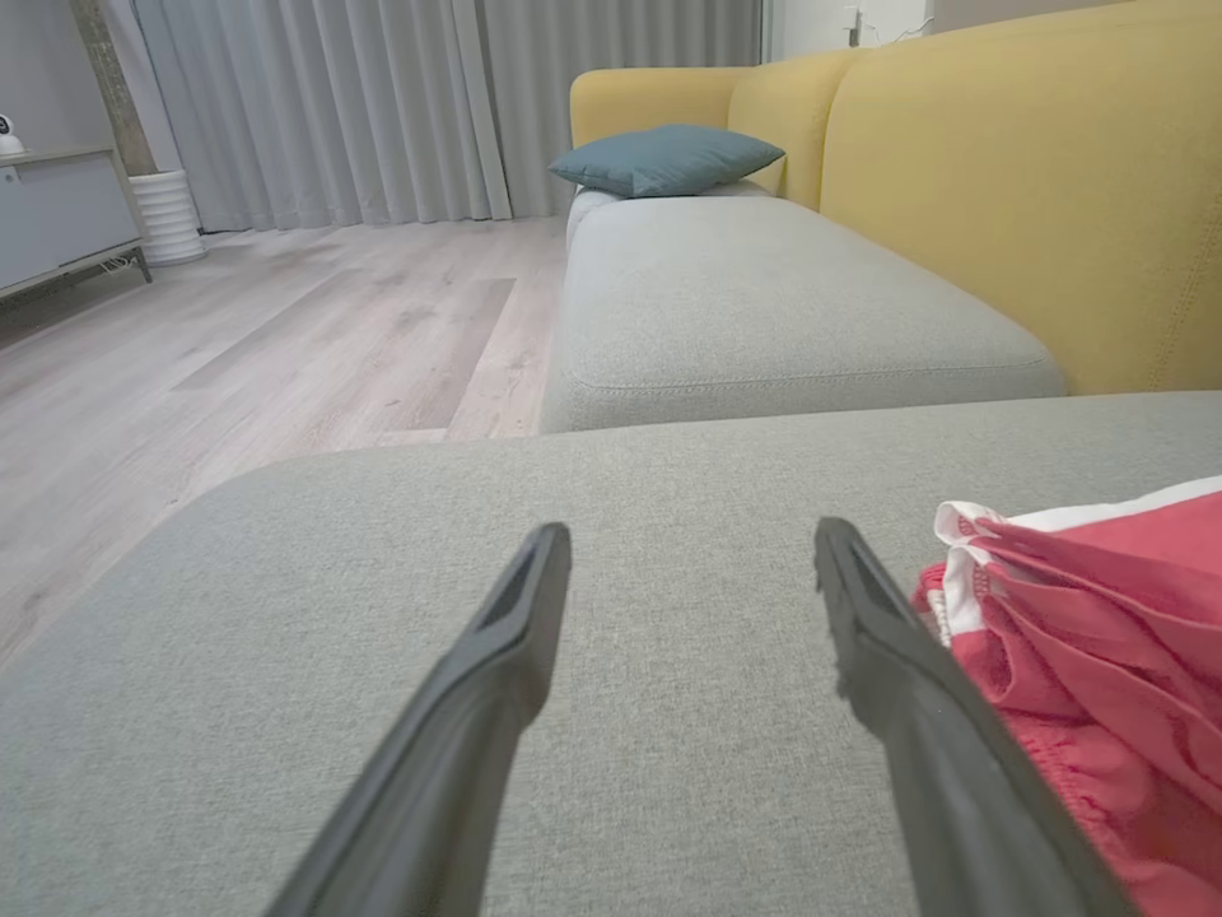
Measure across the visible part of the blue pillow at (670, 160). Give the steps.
True size ≈ 65.0 cm
Edge pixels: (550, 166), (783, 155)
Size in pixels = √((783 − 550)² + (166 − 155)²) = 233 px
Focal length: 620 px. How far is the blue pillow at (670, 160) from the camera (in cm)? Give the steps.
Depth = focal length × true size ÷ size in pixels = 620 × 65.0 ÷ 233 = 173.0 cm
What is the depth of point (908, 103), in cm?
105.8
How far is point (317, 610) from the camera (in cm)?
28.5
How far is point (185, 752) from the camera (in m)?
0.22
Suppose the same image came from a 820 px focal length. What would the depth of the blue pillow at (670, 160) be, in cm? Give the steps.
Depth = focal length × true size ÷ size in pixels = 820 × 65.0 ÷ 233 = 228.8 cm
